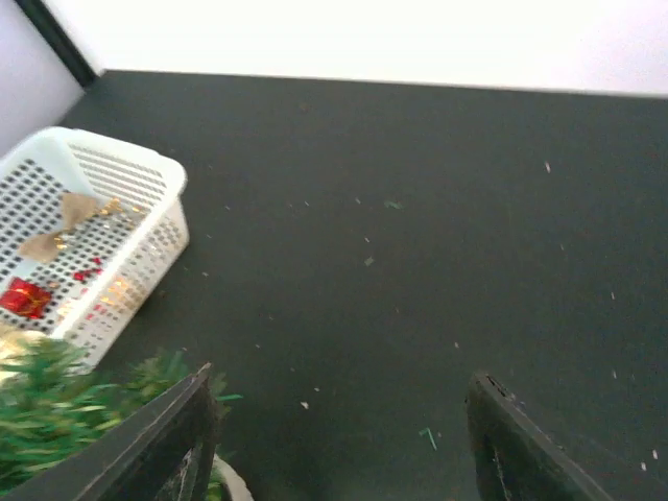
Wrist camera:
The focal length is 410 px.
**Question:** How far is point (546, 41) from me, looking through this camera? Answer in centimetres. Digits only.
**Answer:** 49.7

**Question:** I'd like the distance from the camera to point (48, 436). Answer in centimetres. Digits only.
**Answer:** 15.6

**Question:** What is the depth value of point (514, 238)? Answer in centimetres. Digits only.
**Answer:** 43.6

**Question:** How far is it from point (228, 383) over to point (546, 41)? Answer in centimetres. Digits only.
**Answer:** 54.4

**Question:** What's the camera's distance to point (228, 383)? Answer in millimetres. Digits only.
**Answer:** 406

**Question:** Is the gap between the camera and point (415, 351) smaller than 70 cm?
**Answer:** yes

